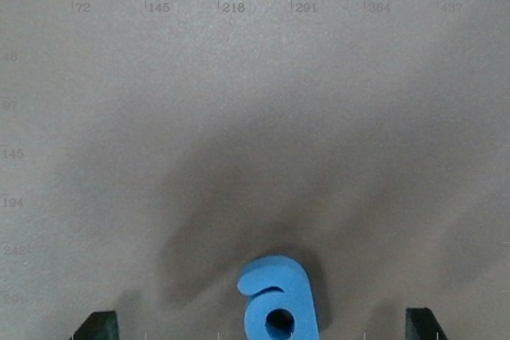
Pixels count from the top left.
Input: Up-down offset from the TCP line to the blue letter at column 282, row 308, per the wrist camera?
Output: Up 0.1 centimeters
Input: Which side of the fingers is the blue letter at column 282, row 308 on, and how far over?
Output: Right 0.6 centimeters
